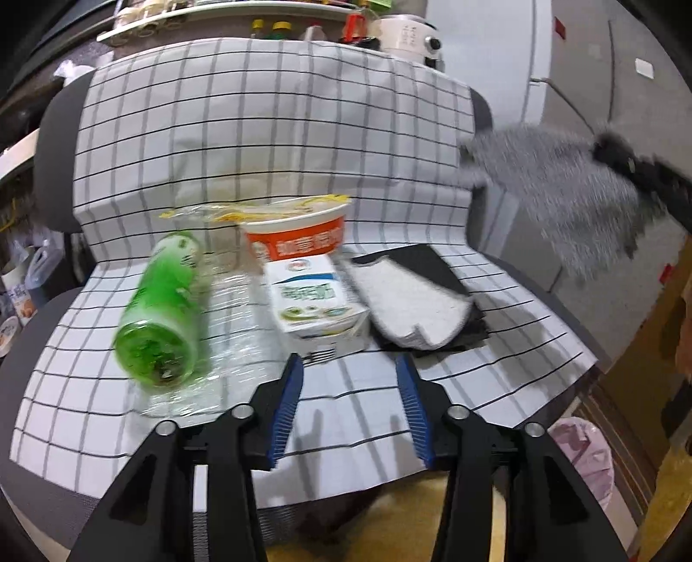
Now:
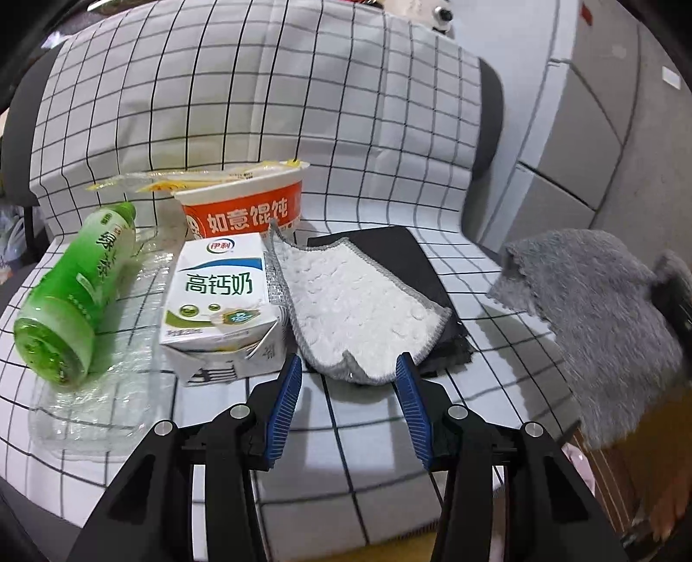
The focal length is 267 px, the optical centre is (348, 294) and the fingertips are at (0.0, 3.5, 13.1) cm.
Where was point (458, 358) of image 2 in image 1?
[480, 336]
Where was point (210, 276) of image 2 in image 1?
[298, 287]
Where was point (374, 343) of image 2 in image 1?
[426, 324]
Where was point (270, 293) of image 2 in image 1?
[349, 296]
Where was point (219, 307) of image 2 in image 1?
[315, 308]
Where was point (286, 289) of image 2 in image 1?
[361, 293]
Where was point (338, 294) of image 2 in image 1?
[393, 295]
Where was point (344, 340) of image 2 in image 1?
[406, 324]
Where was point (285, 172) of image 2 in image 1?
[339, 207]
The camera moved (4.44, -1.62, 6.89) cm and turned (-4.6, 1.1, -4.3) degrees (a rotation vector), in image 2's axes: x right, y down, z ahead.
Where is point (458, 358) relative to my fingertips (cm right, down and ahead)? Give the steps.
Same point in image 1: (480, 336)
Lens distortion: large, but it has little effect on this depth
Corrected for the turn = (480, 336) rotated by (4.6, -1.1, 4.3) degrees = (470, 323)
Disparity in y = 323 − 358 = -35 px
Pixels from centre = 323 − 294 = 29 px
Depth = (focal length × move down − pixels from centre × move ahead) ÷ disparity = (267 × (-1.62) − 29 × 6.89) ÷ (-35) = (-432.54 − 199.81) ÷ (-35) = -632.35 ÷ (-35) = 18.1 cm
Right of the camera ≈ 8.1 cm
Down from the camera ≈ 4.7 cm
Offset = (right, down, depth) − fingertips = (8.1, 4.7, 18.1) − (0.0, 3.5, 13.1) = (8.1, 1.2, 5.0) cm
Between the fingers? no
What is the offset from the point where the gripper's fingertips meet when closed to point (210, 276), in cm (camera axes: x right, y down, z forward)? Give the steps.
Same point in image 1: (298, 287)
Lens distortion: too large to triangulate
Depth by eye ≈ 15.9 cm
Right of the camera ≈ -9.1 cm
Down from the camera ≈ -1.2 cm
Offset = (right, down, depth) − fingertips = (-9.1, -1.2, 15.9) − (0.0, 3.5, 13.1) = (-9.1, -4.7, 2.8) cm
Between the fingers? no
